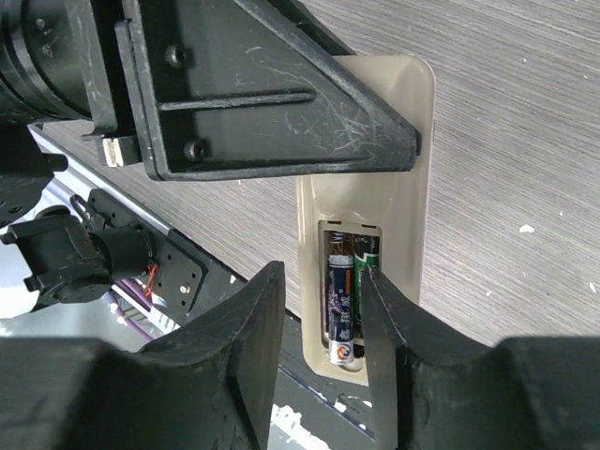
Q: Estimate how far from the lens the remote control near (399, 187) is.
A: Approximately 135 mm.
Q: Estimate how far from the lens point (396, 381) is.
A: Approximately 76 mm.
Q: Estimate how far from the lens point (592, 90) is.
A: Approximately 279 mm.
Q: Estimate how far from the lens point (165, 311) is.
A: Approximately 513 mm.
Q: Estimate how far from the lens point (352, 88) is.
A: Approximately 119 mm.
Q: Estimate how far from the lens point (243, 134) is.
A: Approximately 137 mm.
